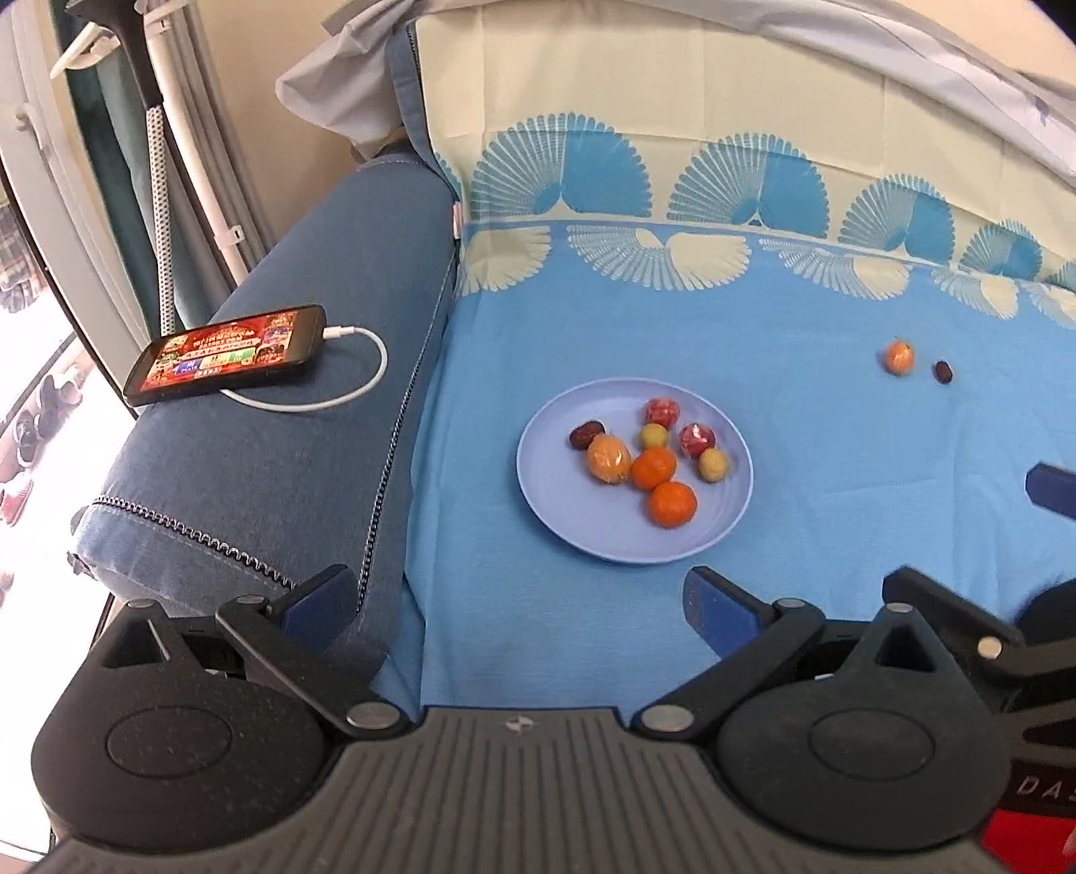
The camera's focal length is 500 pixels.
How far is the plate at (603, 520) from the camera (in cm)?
42.3
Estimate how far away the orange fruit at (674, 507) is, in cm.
40.0
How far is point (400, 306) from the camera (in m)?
0.465
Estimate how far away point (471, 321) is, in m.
0.598
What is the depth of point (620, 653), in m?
0.322
